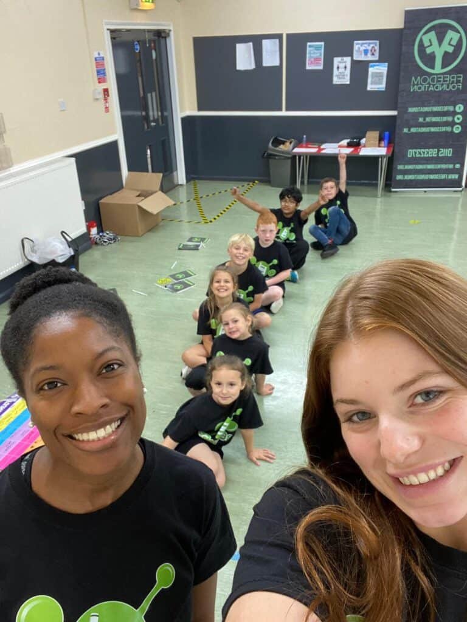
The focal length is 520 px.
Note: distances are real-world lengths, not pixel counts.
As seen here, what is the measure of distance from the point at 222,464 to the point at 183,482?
4.78 feet

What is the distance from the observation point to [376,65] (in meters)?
7.00

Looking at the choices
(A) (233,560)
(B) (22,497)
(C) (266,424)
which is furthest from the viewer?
(C) (266,424)

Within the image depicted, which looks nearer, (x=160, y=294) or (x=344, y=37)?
(x=160, y=294)

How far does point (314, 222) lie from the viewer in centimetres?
623

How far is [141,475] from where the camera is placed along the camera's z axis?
106cm

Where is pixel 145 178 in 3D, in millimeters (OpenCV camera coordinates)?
(-1086, -1624, 6332)

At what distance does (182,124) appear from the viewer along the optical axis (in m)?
7.92

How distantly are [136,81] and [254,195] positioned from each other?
7.03 ft

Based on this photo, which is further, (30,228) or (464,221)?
(464,221)

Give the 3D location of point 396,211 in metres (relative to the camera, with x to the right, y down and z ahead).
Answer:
(2.07, -1.26, 6.53)

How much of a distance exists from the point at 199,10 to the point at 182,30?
0.37 m

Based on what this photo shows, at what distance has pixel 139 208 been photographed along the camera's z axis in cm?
580

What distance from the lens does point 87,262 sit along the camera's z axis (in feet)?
17.1

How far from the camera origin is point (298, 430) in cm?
282

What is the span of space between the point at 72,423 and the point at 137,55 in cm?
663

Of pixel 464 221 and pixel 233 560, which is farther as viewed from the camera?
pixel 464 221

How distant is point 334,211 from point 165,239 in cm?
188

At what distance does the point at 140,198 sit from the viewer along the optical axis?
235 inches

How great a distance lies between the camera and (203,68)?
770 centimetres

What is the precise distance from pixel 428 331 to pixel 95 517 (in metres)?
0.71

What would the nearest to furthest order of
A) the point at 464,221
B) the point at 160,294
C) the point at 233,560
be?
the point at 233,560 → the point at 160,294 → the point at 464,221

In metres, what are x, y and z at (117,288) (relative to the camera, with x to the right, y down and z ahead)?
(-1.04, -0.20, 4.59)
